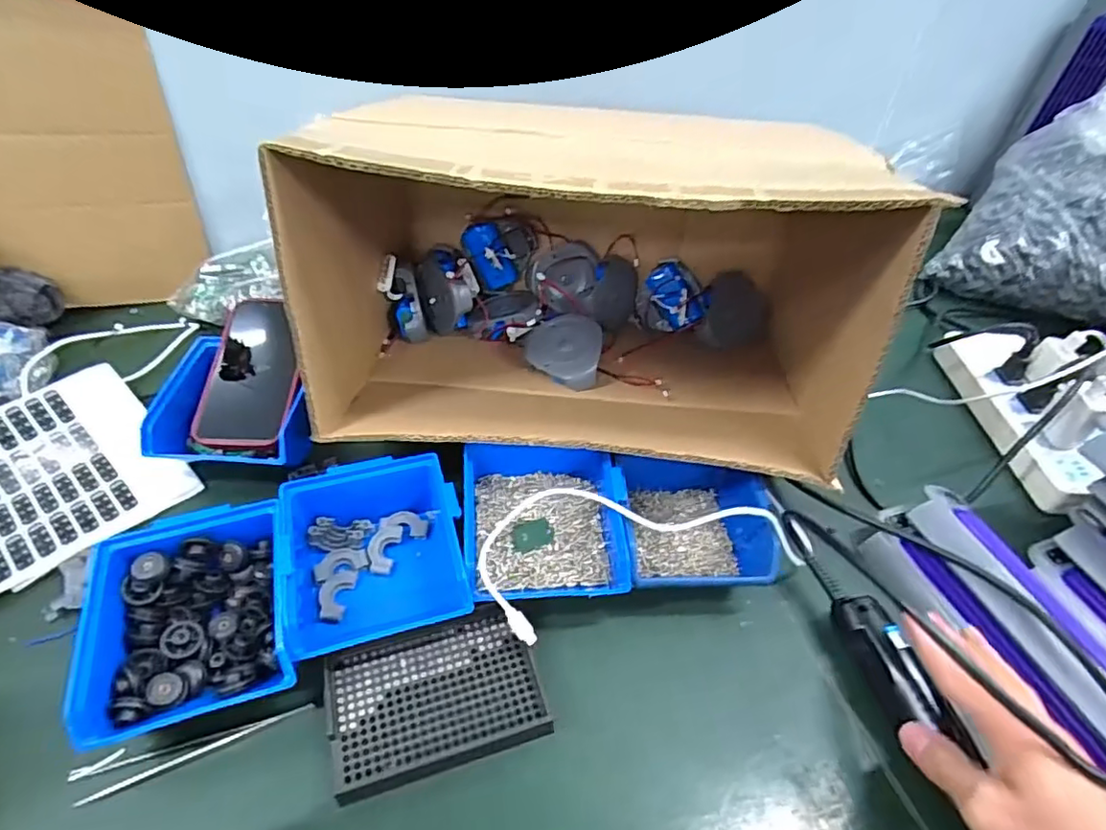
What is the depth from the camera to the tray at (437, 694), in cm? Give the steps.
Edge pixels: (328, 733), (534, 665)
Actual size across the view: about 14.3 cm
Apparent size = sqrt((534 - 328)^2 + (733 - 665)^2) = 217 px
Focal length: about 600 px
Distance = focal length * actual size / apparent size = 600 * 14.3 / 217 = 39.5 cm
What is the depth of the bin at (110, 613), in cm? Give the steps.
Edge pixels: (275, 501), (77, 751)
Actual size across the view: about 21.4 cm
Apparent size = sqrt((275 - 77)^2 + (751 - 501)^2) = 319 px
Distance = focal length * actual size / apparent size = 600 * 21.4 / 319 = 40.3 cm
